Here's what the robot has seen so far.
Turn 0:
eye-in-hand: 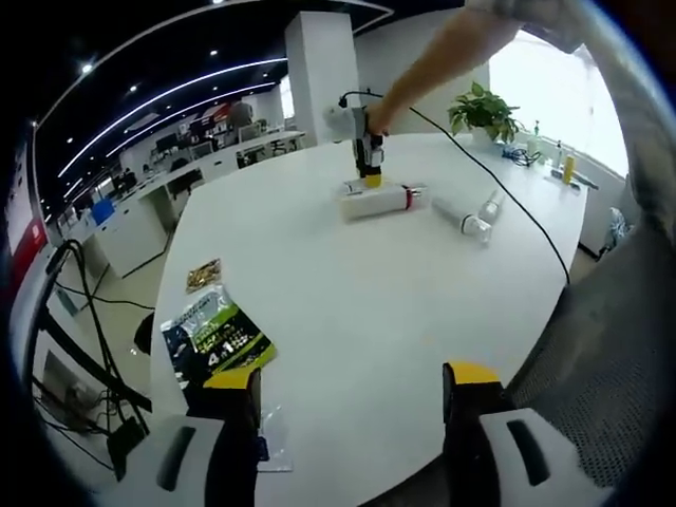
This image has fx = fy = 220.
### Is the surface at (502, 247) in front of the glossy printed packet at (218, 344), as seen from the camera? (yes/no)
No

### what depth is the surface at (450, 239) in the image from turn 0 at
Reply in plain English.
30.6 cm, roughly.

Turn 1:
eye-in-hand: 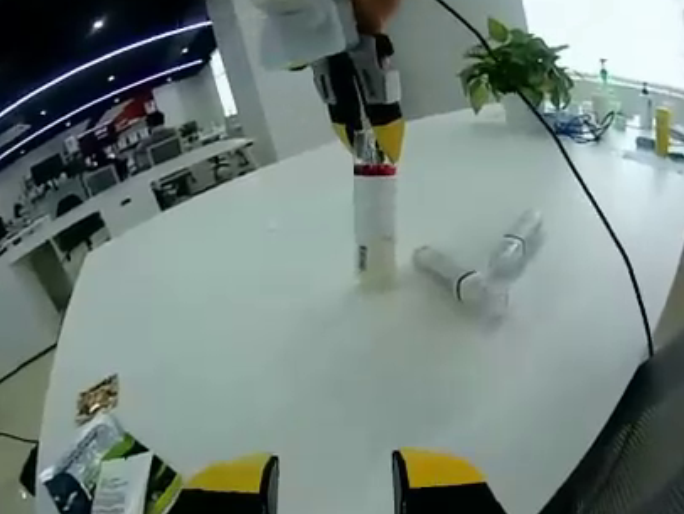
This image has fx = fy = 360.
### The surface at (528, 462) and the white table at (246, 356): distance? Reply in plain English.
Approximately 26.6 cm.

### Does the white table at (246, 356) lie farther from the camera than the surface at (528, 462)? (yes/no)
Yes

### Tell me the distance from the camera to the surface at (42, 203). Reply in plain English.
Depth: 370.9 cm.

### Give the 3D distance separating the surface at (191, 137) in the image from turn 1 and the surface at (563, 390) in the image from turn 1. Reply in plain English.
~545.3 cm

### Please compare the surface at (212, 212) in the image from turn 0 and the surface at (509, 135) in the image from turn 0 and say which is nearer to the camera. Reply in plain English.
It's the surface at (212, 212) in the image from turn 0.

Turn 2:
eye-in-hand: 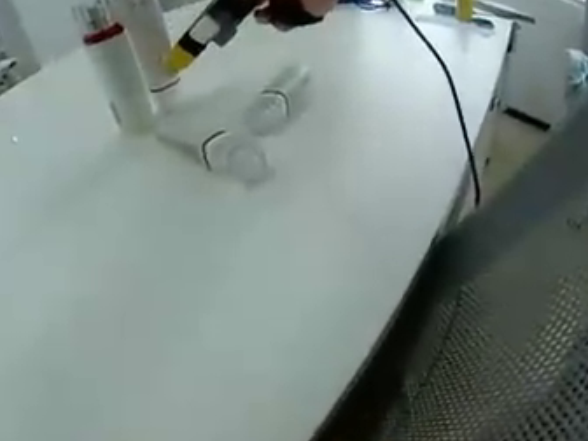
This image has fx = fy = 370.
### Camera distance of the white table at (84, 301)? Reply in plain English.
About 20.9 cm.

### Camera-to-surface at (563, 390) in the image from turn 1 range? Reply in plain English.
About 21.4 cm from the camera.

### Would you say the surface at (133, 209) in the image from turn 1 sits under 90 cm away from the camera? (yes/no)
No

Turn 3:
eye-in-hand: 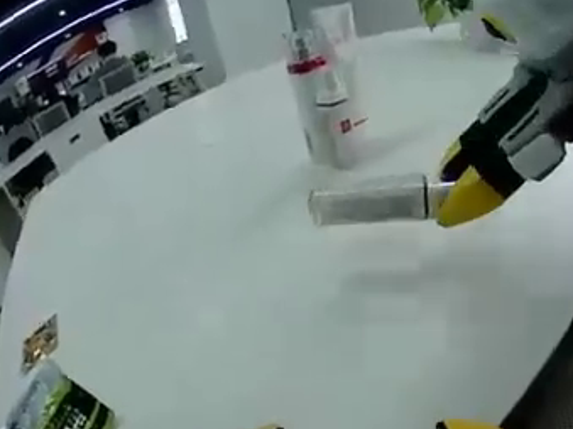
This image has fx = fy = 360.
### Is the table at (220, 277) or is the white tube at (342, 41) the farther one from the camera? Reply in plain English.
The white tube is further away.

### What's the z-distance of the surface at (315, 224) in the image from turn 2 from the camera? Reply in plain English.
It's about 24.7 cm away.

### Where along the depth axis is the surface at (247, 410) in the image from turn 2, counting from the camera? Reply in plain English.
Its depth is about 15.6 cm.

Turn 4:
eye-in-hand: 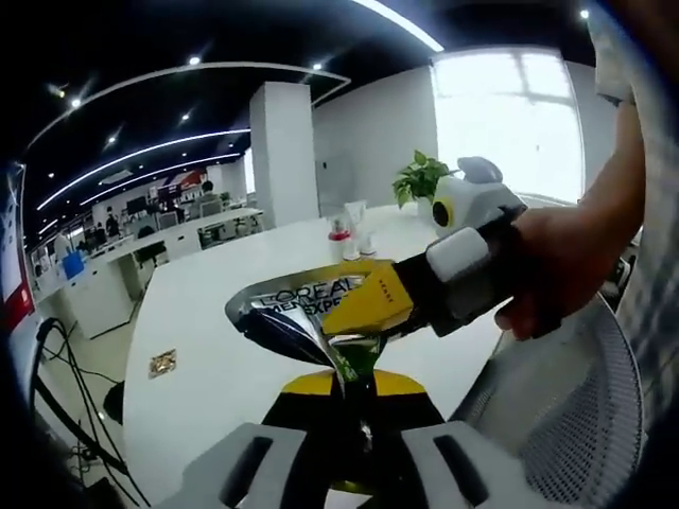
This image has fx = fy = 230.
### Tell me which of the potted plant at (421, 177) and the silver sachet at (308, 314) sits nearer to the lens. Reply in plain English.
That's the silver sachet.

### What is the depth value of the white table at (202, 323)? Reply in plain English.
Estimated at 39.1 cm.

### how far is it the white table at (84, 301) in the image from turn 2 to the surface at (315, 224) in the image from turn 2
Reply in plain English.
16.2 cm

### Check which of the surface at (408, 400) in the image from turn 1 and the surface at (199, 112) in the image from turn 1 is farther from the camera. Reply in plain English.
The surface at (199, 112) in the image from turn 1 is deeper.

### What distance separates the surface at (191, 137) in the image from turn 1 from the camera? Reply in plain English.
It's 473.8 cm away.

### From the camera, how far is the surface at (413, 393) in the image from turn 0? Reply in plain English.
Estimated at 15.1 cm.

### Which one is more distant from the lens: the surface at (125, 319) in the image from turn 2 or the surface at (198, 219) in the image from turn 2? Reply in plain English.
The surface at (198, 219) in the image from turn 2 is further.

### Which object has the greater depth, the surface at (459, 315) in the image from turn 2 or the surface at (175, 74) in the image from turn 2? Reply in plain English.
It's the surface at (175, 74) in the image from turn 2.

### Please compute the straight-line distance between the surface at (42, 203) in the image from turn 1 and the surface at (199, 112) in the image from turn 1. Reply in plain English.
288.7 cm

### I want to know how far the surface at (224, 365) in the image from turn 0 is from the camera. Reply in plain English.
Close to 17.5 cm.

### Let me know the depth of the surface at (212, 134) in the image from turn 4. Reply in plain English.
362.8 cm from the camera.

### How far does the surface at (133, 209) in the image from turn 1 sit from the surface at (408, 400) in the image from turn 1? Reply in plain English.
Just about 238.9 cm.

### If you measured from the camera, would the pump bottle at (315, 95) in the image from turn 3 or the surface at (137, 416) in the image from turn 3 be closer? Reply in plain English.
Going with the surface at (137, 416) in the image from turn 3.

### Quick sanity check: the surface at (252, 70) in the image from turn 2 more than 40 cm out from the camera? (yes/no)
Yes

